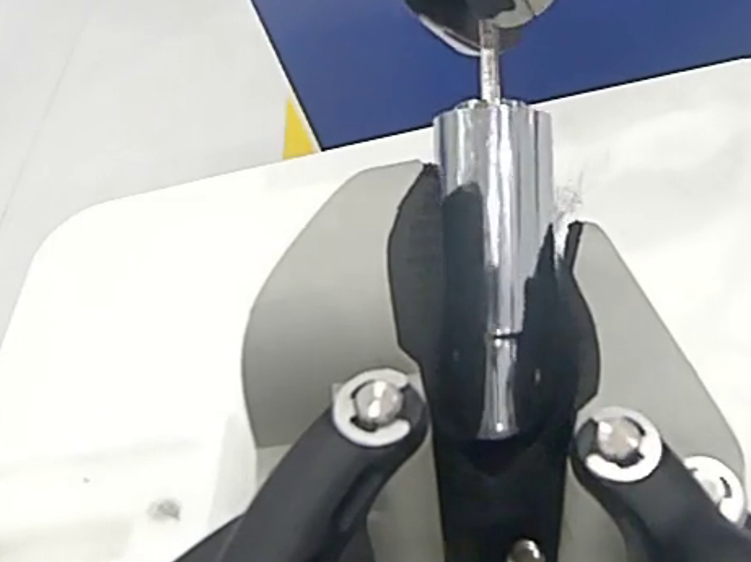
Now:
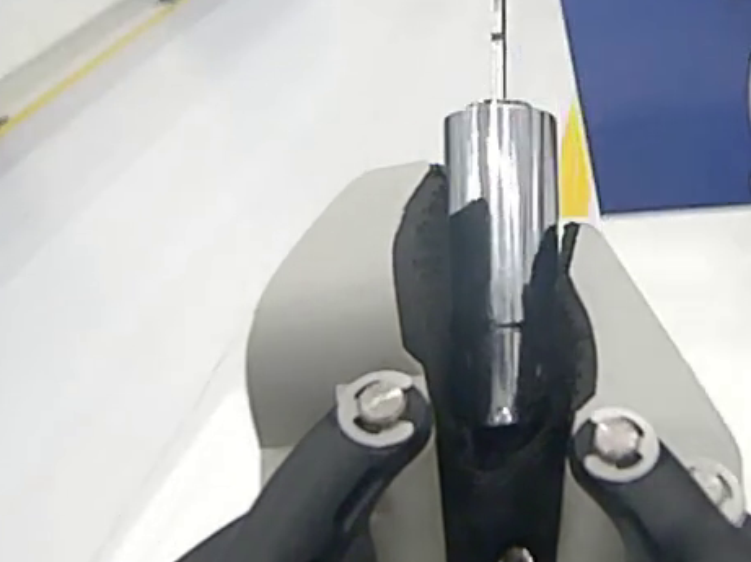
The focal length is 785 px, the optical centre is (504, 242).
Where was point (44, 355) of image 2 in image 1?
out of view
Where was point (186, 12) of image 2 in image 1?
out of view
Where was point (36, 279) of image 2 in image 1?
out of view
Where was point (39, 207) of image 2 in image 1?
out of view
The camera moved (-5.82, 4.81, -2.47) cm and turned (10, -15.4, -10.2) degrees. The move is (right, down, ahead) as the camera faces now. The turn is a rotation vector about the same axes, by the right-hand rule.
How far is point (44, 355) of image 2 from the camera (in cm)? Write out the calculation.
Match in image 1: out of view, so can't triangulate
Estimated depth: about 173.6 cm
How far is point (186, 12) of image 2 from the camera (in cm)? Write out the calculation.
Match in image 1: out of view, so can't triangulate
Estimated depth: about 396.3 cm
